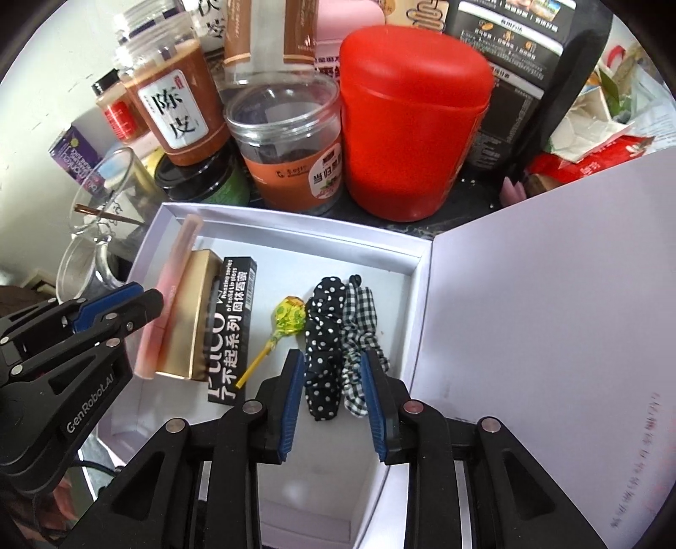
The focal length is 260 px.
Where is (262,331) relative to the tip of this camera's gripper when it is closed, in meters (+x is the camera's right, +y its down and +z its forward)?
(-0.058, -0.002, 0.072)

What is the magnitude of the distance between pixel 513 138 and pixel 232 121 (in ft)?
0.752

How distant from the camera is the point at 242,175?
214 millimetres

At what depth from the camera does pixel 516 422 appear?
6.9 centimetres

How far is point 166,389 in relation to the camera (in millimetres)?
188

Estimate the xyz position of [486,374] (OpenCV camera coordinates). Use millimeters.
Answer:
(64, 36, 92)

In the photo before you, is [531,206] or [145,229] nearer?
[531,206]

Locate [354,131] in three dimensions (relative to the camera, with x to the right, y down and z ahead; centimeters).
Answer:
(1.5, -10.6, 15.3)

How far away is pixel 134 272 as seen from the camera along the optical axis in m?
0.169

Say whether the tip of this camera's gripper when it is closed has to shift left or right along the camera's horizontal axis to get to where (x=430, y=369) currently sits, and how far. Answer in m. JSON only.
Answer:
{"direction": "right", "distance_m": 0.049}

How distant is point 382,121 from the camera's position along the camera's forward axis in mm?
132

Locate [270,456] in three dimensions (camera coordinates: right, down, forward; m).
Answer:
(-0.018, 0.048, 0.061)

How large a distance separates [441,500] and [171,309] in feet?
0.652

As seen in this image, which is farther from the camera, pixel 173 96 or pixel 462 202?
pixel 462 202

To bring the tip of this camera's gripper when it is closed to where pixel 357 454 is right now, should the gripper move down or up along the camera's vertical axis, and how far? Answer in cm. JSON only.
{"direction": "down", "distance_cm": 8.8}

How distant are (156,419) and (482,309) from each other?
270 mm

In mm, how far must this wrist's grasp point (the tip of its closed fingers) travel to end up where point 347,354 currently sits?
42

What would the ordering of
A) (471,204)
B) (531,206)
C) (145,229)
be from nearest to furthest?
(531,206) < (145,229) < (471,204)

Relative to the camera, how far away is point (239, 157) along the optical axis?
201mm

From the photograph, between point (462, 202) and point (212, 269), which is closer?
point (212, 269)

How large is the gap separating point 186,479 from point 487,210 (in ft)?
0.991

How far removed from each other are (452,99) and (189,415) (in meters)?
0.294

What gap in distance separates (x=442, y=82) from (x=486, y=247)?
0.090 meters

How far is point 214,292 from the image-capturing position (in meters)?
0.189

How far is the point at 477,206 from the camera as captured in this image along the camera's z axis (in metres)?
0.231

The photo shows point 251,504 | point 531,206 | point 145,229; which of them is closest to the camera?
point 251,504

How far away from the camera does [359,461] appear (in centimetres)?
16.5
